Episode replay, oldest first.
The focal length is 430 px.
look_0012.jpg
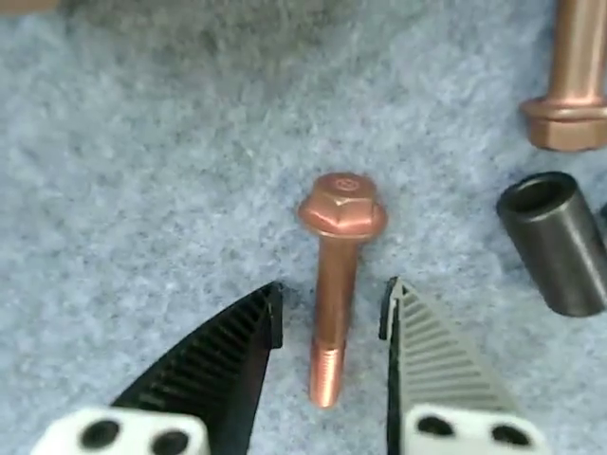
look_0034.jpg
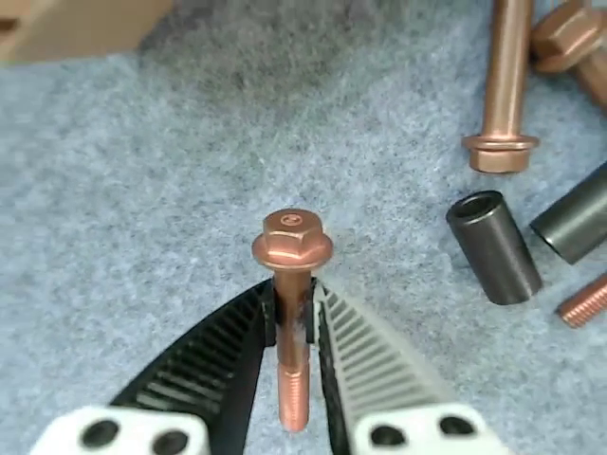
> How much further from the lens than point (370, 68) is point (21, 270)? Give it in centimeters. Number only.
3.2
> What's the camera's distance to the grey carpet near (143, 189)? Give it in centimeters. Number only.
14.1
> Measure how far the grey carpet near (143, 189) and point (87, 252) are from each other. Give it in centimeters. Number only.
3.3
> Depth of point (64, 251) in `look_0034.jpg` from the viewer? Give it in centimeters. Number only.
15.1
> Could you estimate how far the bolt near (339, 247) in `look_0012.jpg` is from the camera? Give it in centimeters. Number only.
10.5
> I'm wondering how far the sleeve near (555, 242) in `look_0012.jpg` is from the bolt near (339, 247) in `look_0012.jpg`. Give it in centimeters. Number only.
4.9
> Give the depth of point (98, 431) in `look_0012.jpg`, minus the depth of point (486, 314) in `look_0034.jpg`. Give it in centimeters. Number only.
-8.3
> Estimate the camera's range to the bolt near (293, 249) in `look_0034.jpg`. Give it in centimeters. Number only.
11.1
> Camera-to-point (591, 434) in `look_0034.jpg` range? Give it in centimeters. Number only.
17.4
